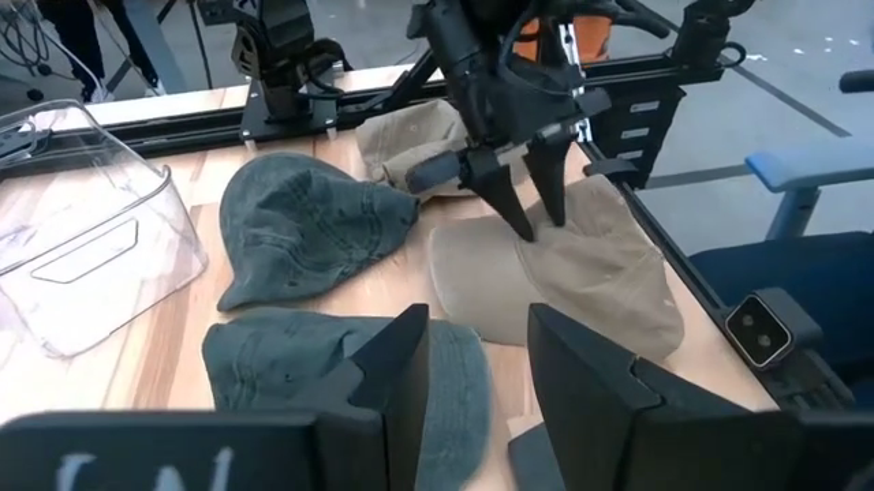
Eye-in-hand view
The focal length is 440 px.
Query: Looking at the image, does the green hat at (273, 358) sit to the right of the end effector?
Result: No
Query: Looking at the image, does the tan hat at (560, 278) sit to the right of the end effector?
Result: Yes
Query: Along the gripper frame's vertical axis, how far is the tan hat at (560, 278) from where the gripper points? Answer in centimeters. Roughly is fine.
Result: Down 9 centimeters
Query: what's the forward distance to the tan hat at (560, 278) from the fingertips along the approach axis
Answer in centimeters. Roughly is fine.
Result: Approx. 23 centimeters
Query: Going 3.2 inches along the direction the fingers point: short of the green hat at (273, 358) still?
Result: Yes
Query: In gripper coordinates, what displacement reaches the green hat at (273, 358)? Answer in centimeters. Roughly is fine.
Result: Left 12 centimeters, then down 12 centimeters, then forward 16 centimeters
